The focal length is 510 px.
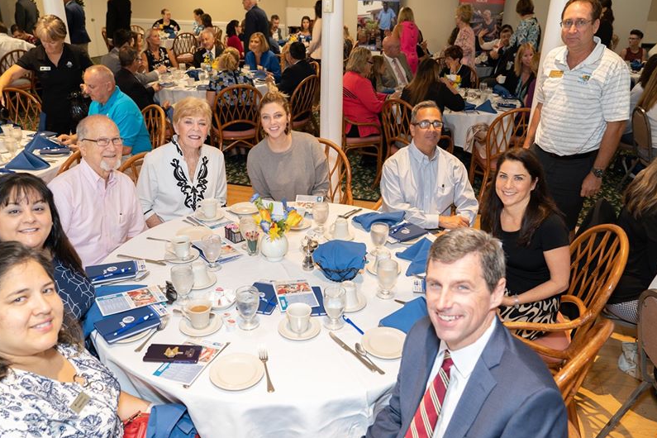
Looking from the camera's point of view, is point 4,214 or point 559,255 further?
point 559,255

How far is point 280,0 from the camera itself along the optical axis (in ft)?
48.9

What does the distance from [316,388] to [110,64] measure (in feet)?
18.0

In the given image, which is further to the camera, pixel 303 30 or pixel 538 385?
pixel 303 30

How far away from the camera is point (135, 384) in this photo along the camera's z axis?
1784mm

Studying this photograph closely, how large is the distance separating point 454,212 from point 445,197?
30 cm

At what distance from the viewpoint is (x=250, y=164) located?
334 cm

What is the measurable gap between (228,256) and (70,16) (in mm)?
7757

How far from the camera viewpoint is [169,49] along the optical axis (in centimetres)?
1015

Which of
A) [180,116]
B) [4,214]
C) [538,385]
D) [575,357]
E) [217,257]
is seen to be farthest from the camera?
[180,116]

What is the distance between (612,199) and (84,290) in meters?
5.24

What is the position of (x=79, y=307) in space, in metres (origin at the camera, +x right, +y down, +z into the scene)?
(-0.93, 0.33, 1.92)

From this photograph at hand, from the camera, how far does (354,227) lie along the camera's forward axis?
108 inches

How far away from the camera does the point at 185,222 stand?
9.13 feet

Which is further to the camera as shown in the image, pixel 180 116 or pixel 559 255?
pixel 180 116

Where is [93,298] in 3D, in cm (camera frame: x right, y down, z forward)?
(-91, 31, 201)

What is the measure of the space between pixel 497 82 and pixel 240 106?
12.0 ft

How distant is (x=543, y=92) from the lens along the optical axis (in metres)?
3.61

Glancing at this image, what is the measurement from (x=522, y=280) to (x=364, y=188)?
3.17 meters

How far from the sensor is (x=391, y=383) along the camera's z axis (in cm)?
163

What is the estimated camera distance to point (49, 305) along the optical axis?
4.66 feet

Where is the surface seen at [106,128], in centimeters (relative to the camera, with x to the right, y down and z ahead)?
(-117, -48, 272)

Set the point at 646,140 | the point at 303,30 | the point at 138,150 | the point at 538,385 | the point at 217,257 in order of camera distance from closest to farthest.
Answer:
the point at 538,385, the point at 217,257, the point at 138,150, the point at 646,140, the point at 303,30
